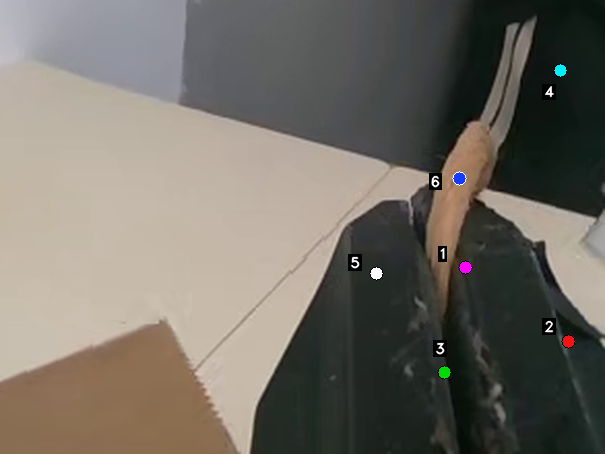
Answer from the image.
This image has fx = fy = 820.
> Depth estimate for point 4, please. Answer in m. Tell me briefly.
In camera coordinates, point 4 has a depth of 0.862m.
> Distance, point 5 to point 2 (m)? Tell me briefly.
Point 5 and point 2 are 0.018m apart.
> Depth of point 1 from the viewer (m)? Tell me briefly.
In camera coordinates, point 1 has a depth of 0.075m.
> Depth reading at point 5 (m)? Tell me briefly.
The range from the camera to point 5 is 0.074m.
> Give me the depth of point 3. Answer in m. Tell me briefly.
Looking through the camera, point 3 is about 0.064m away.
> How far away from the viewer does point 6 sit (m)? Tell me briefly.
From the viewpoint of this photo, point 6 is 0.086m away.
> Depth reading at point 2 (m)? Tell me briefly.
Point 2 lies at roughly 0.066m from the camera.
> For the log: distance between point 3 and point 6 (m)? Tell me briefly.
Measured in 3D, the distance from point 3 to point 6 is 0.028m.
